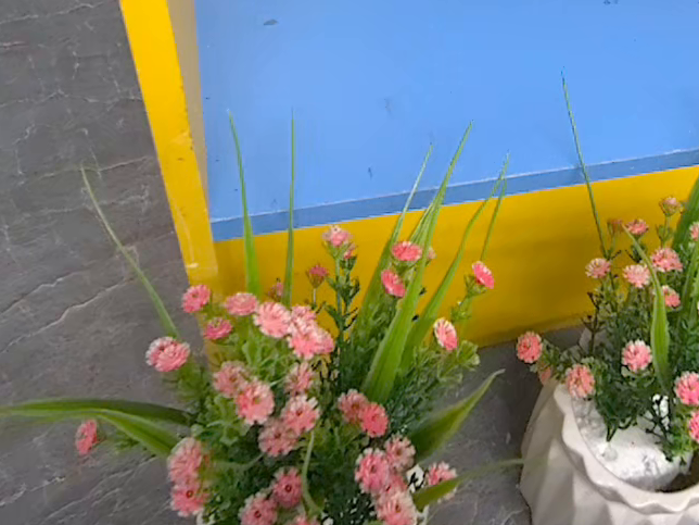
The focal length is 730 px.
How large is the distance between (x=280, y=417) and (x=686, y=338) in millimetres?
149

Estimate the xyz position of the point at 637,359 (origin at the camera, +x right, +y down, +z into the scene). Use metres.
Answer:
(0.103, 0.032, 0.249)

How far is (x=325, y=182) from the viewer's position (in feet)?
0.998

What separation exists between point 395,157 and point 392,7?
0.098 meters

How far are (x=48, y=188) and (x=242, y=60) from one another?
0.194 meters

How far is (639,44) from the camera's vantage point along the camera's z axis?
0.357 meters

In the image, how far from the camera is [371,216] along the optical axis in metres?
0.307

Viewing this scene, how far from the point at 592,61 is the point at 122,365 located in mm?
285

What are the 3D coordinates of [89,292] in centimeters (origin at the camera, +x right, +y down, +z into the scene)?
(-13.5, 1.2, 44.5)

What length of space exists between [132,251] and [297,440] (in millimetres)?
258

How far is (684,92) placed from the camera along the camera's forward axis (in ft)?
1.105

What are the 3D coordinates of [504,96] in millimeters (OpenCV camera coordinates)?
(74, -74, 333)

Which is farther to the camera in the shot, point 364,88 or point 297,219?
point 364,88

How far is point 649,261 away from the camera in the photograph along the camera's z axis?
0.850ft

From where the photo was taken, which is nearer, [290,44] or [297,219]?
[297,219]

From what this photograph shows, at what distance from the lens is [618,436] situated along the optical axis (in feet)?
1.080

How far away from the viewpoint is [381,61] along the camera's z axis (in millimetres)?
344

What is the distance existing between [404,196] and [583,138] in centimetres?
9.0

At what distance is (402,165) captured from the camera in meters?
0.309

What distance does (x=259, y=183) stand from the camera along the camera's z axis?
304 mm
